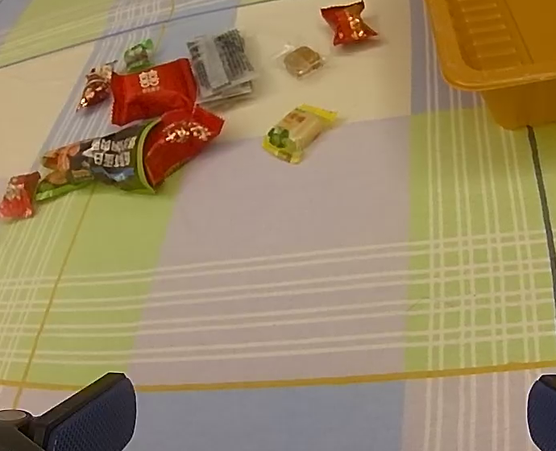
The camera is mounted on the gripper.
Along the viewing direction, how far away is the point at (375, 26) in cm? 43.9 cm from the camera.
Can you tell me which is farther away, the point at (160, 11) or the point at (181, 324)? I'd go with the point at (160, 11).
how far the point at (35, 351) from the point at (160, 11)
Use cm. Just about 35.0 cm.
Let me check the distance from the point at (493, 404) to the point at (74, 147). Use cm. Just about 31.1 cm.
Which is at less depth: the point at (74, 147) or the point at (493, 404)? The point at (493, 404).
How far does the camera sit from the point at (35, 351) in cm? Its depth is about 34.4 cm.
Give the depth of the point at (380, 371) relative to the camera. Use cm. I'd estimate 27.2 cm.
